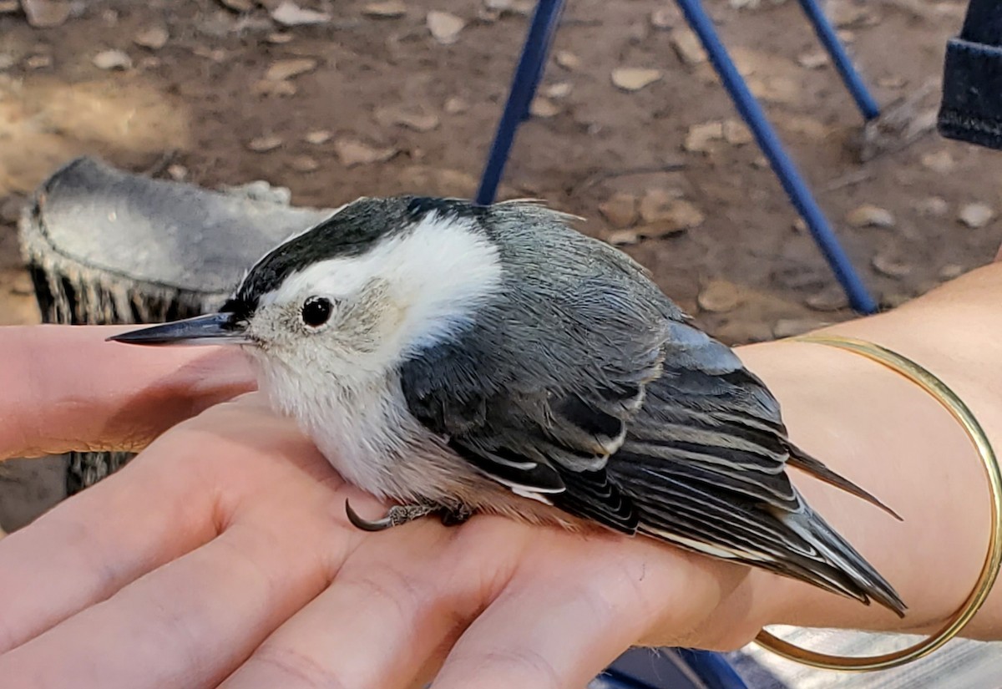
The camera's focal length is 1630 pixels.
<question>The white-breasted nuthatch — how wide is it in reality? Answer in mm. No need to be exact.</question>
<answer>About 44 millimeters.</answer>
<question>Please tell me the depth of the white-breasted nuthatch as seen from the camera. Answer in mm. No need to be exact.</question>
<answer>I'd say 229 millimeters.</answer>
